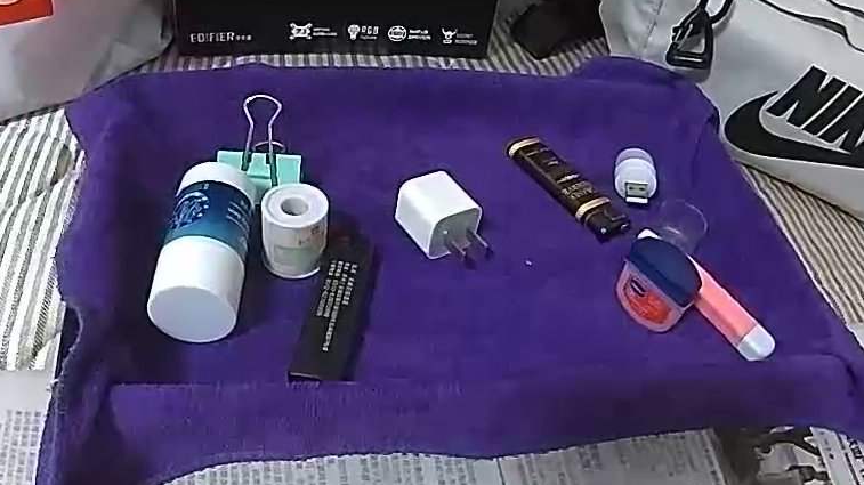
- Tapping the black flat pack on its left side as the camera sees it: will that move the black flat pack away from the white bottle at x=203, y=259?
- Yes
- A person stands across from the camera looking straight at it. To that person, is the tape roll on the right or left side of the small white USB plug at x=632, y=172?
- Right
- If the white bottle at x=203, y=259 were knocked straight sideways toward the farther of the photo's left and right edges, which edge would it head for, left or right?
- Right
- Spin the picture a full turn in its own plane. Which side of the small white USB plug at x=632, y=172 is the white charger plug at x=436, y=216 on then, left or right?
- Left
- Which way should I slide the picture under the crop box to centre the tape roll, right or left?
- Right
